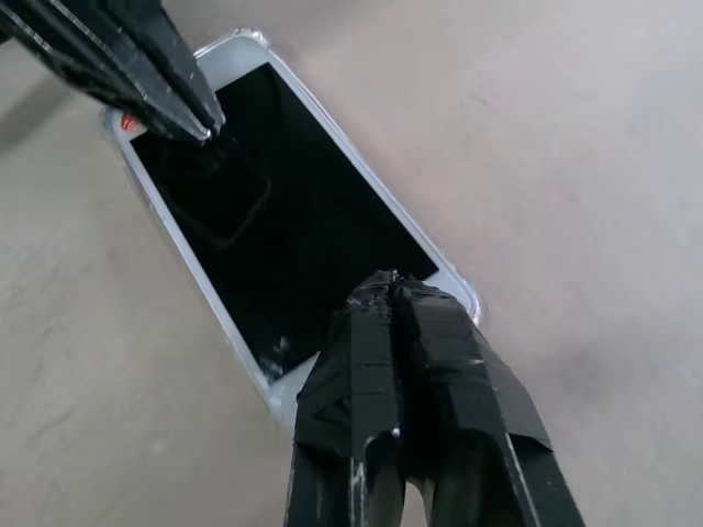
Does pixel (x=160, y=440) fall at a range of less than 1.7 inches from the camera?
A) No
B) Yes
A)
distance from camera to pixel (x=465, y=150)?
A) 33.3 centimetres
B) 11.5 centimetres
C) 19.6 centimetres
B)
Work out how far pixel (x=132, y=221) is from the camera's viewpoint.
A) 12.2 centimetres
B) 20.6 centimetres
A)
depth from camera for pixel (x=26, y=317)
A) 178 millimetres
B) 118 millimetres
B)
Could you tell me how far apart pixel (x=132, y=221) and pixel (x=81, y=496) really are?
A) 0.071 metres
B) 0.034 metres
A)
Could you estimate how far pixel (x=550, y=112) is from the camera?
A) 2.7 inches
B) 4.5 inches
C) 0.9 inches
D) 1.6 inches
B)
